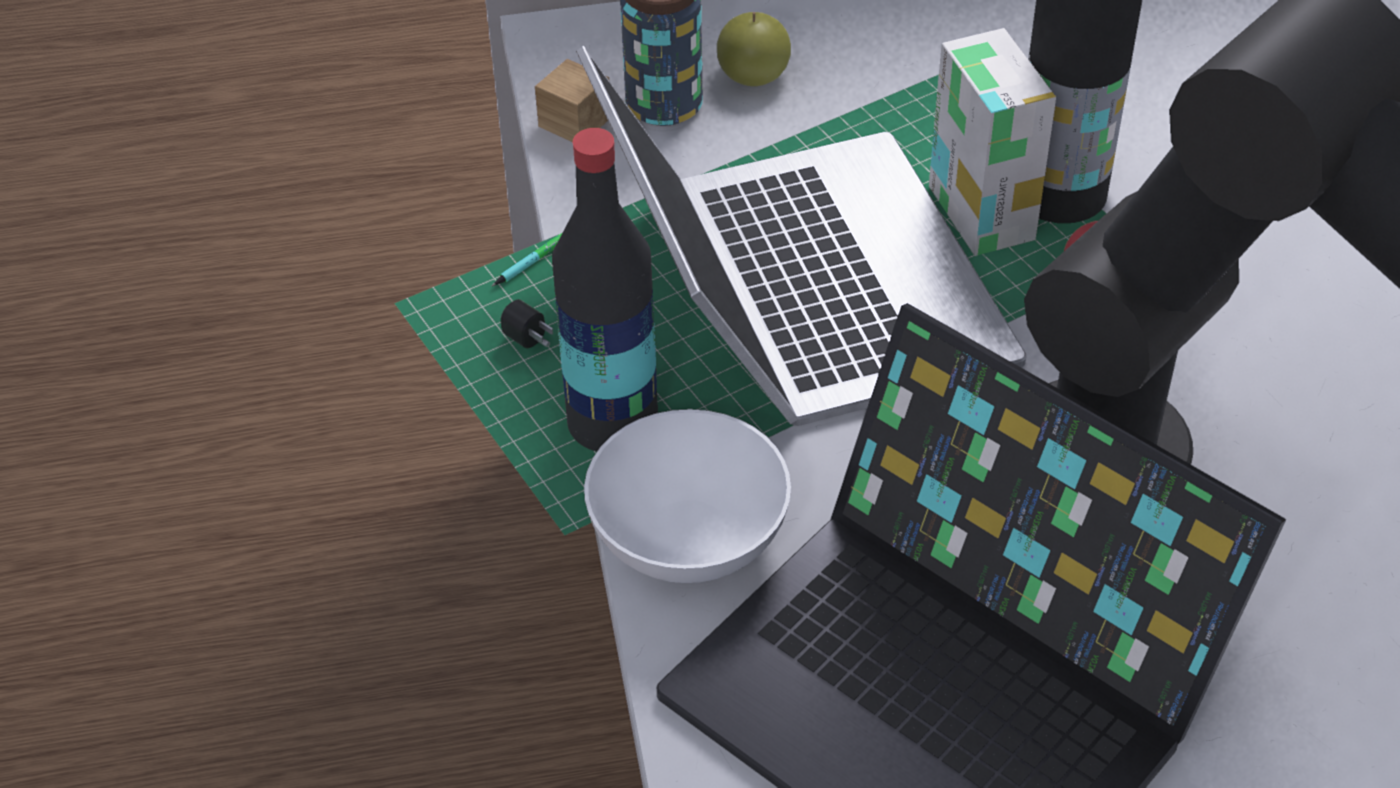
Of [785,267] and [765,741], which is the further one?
[785,267]

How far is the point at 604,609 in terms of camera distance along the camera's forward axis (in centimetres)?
244.5

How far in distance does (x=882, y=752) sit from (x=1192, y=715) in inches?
8.72

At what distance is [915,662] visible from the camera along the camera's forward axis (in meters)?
1.510

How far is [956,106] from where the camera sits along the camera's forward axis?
176.7 centimetres

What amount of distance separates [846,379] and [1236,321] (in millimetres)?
350

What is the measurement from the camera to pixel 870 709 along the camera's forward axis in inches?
58.31

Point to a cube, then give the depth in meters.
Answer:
(568, 101), 1.896 meters

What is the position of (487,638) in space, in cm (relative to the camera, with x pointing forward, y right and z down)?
(241.8, -25.2, 29.0)

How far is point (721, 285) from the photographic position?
1690mm

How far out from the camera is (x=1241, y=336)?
1.748m

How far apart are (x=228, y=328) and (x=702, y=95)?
1061 mm

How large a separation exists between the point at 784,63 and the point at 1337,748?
84.3 cm

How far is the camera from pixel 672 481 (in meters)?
1.634

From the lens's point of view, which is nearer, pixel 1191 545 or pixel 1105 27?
pixel 1191 545

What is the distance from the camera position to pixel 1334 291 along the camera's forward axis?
5.849 ft

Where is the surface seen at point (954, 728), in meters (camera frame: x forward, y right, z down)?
(1.469, 0.184, 0.241)

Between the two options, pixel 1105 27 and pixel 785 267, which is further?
pixel 785 267

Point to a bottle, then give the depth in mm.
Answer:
(603, 303), 1540 mm
